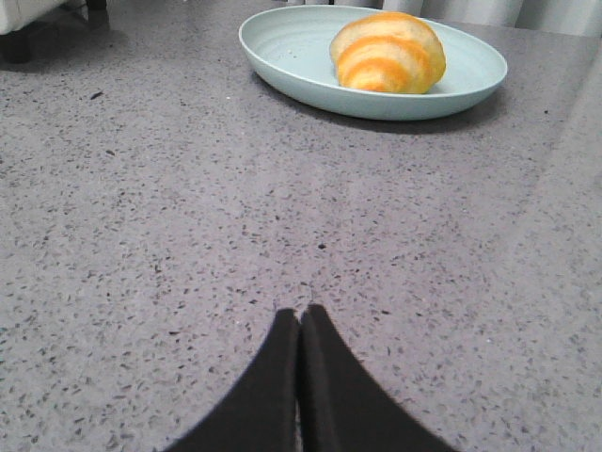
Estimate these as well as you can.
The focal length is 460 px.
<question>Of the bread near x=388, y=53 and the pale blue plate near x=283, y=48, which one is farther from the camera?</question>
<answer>the pale blue plate</answer>
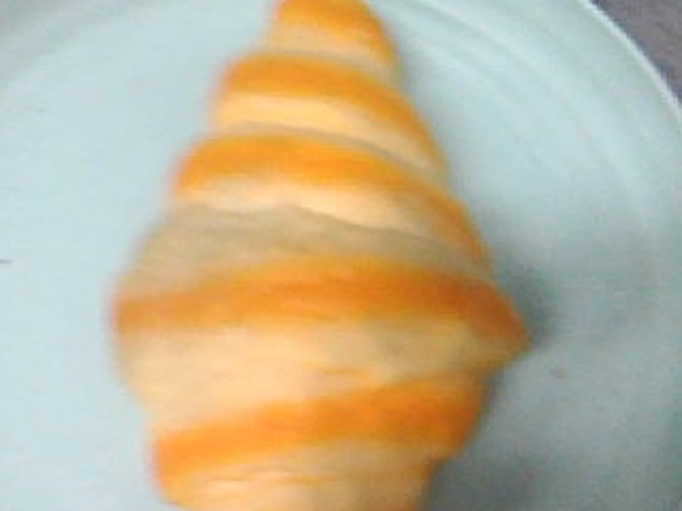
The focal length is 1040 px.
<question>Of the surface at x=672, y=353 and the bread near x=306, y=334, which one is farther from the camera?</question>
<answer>the surface at x=672, y=353</answer>
